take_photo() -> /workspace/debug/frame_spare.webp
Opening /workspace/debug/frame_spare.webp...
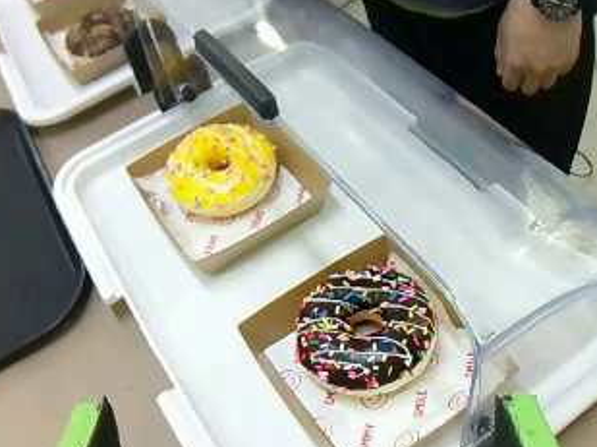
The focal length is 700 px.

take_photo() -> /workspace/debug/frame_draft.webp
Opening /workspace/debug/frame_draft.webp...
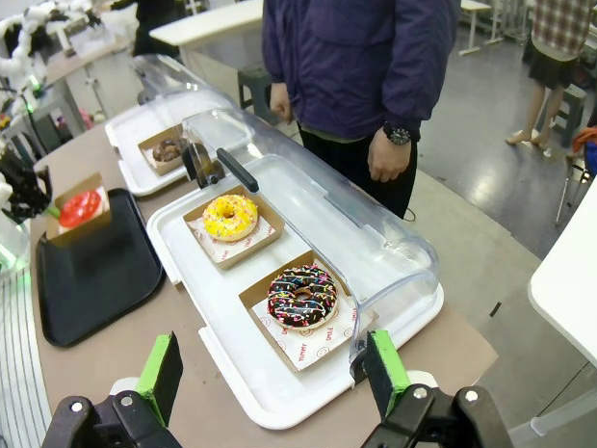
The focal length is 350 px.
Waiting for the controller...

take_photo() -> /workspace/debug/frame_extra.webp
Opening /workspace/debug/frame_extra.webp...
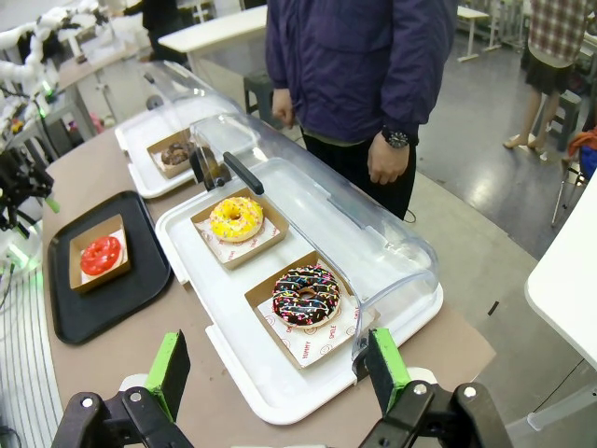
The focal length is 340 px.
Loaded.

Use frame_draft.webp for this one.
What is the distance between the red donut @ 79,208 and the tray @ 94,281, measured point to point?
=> Around 136 mm.
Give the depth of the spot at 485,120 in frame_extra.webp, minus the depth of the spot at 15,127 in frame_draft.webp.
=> 655 mm.
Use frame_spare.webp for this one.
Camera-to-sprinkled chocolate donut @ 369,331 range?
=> Around 449 mm.
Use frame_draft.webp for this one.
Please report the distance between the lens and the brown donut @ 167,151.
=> Around 761 mm.
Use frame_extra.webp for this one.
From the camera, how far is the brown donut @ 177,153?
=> Around 766 mm.
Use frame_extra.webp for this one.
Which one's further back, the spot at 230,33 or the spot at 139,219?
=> The spot at 230,33.
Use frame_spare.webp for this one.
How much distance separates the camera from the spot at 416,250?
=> Around 324 mm.
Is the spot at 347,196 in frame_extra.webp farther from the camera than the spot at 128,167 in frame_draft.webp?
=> Nope.
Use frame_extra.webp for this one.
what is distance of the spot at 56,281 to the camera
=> Around 576 mm.
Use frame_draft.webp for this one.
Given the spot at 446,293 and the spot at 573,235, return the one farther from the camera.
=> The spot at 446,293.
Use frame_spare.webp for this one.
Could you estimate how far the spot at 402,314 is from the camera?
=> Around 454 mm.
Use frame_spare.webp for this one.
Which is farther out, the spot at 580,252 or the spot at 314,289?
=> The spot at 314,289.
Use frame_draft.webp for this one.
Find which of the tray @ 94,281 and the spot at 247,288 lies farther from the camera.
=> The tray @ 94,281.
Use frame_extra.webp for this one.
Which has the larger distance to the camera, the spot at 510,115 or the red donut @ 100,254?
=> The spot at 510,115.
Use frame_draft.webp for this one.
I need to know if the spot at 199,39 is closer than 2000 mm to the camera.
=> Yep.
